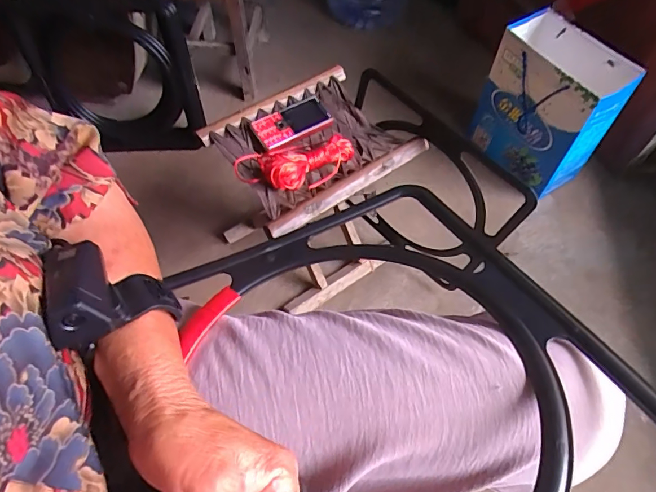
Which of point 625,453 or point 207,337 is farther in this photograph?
point 625,453

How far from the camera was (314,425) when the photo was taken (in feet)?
0.970

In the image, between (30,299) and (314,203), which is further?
(314,203)

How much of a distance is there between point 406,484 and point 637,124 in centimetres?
94.1

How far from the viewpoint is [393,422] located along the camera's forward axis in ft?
0.921

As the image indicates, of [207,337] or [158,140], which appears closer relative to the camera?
[207,337]

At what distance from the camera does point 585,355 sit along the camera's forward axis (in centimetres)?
27.8

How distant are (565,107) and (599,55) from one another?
125mm

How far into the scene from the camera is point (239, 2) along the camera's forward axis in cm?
99.3

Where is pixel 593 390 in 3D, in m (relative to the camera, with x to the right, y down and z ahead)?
(0.163, 0.089, 0.272)

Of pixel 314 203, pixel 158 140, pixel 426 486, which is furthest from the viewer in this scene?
pixel 158 140

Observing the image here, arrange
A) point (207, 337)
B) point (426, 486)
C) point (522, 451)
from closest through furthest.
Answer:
point (522, 451) < point (426, 486) < point (207, 337)

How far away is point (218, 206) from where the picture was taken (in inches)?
40.59

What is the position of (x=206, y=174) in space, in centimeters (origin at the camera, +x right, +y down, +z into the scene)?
(-29.6, -17.4, 106.7)

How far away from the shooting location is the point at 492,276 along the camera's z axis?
0.337m

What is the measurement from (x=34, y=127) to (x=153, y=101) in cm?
98.5

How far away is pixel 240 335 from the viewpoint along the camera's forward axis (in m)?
0.335

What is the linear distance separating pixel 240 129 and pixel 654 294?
86.1 cm

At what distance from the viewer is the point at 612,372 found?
26.8cm

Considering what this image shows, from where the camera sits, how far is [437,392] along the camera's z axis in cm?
28.0

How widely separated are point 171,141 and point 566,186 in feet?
3.295

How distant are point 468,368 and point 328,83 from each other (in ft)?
2.037

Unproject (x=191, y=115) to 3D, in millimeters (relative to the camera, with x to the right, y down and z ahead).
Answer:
(-330, -315, 1060)
